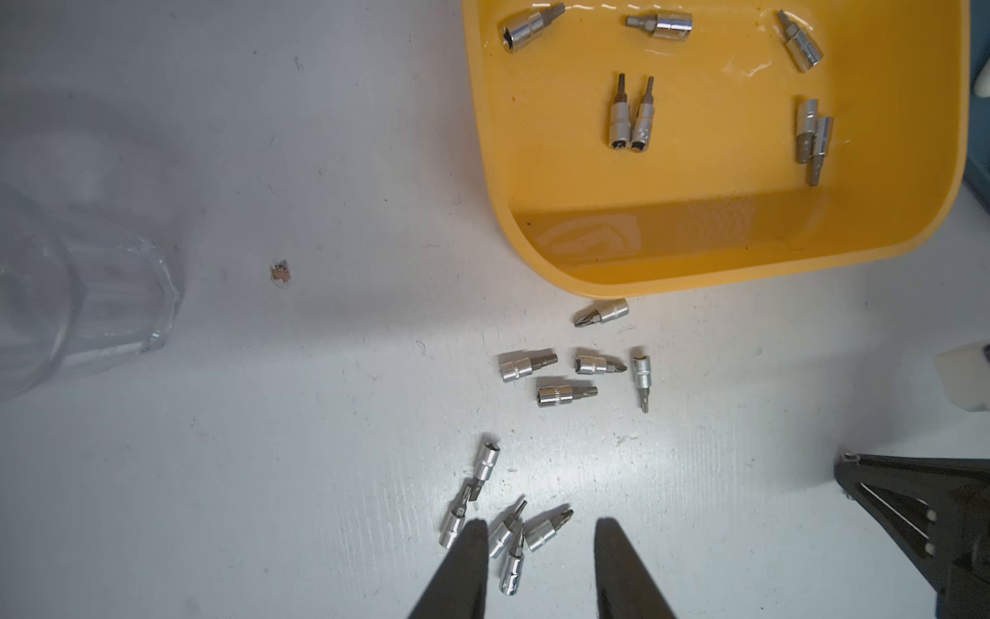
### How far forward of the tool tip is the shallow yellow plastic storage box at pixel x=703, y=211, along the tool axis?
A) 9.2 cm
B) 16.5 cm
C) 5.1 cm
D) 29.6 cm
B

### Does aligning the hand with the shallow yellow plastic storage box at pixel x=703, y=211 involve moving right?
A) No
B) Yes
B

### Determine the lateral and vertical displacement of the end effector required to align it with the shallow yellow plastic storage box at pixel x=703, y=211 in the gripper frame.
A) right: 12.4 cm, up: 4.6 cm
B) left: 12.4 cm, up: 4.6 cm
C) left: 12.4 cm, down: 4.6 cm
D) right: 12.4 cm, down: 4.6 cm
A

